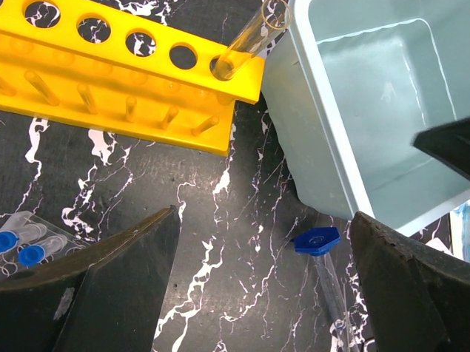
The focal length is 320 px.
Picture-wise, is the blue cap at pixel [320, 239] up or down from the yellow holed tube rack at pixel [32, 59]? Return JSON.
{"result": "down"}

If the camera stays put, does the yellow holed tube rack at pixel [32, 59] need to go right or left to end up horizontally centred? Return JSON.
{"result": "right"}

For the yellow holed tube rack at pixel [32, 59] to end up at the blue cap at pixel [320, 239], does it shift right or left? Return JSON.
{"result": "right"}

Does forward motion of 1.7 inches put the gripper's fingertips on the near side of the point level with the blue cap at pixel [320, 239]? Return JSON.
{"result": true}

